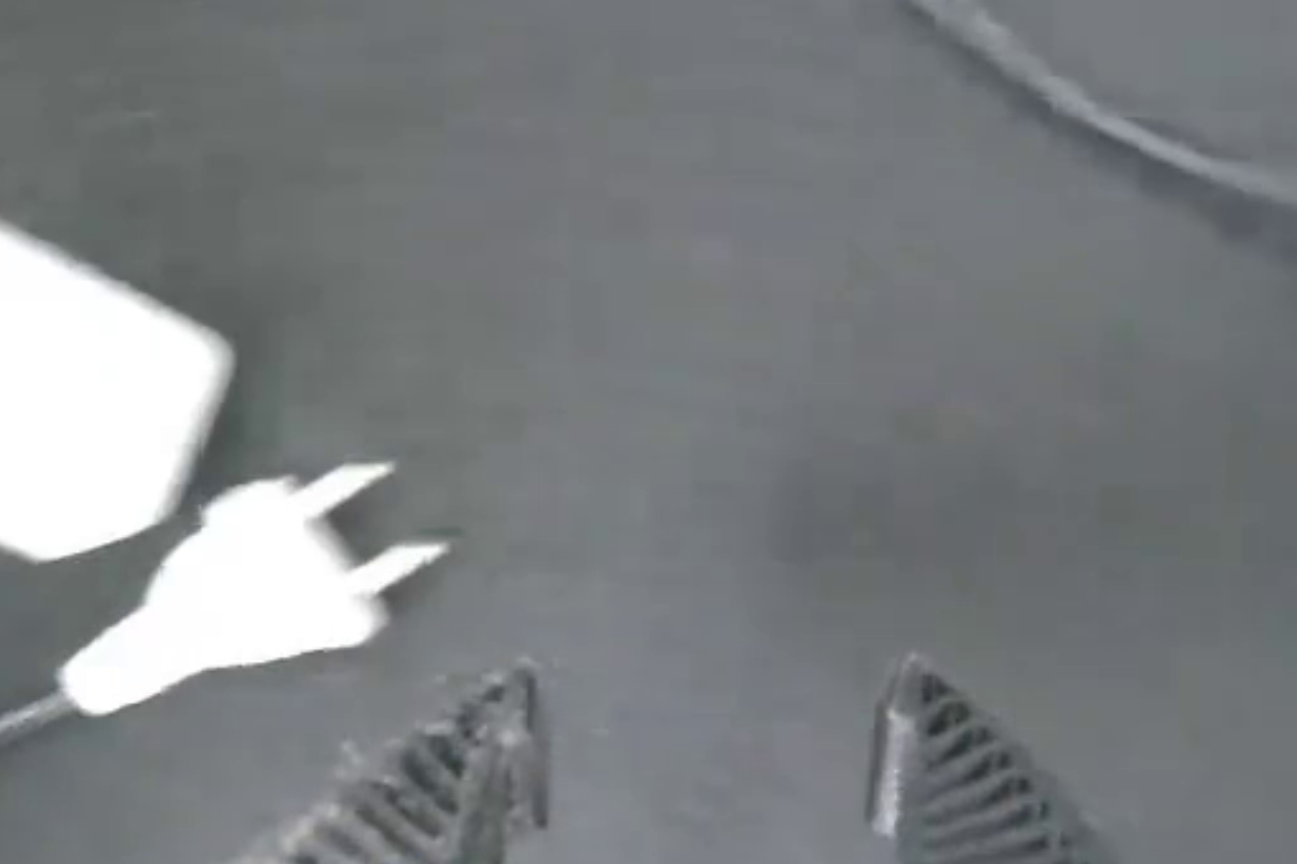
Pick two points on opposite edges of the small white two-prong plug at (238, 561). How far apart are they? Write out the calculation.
True span ≈ 2.4 cm
Edges: (220, 496), (266, 663)
Apparent span = √((266 - 220)² + (663 - 496)²) = 173 px
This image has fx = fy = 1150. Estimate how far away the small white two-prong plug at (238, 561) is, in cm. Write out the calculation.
Depth = focal length × true span / apparent span = 1150 × 2.4 / 173 = 16.0 cm
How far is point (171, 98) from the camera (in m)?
0.147
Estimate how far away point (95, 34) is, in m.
0.145
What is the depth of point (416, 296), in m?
0.152
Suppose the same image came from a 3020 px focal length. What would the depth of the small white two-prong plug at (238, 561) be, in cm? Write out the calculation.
Depth = focal length × true span / apparent span = 3020 × 2.4 / 173 = 41.9 cm
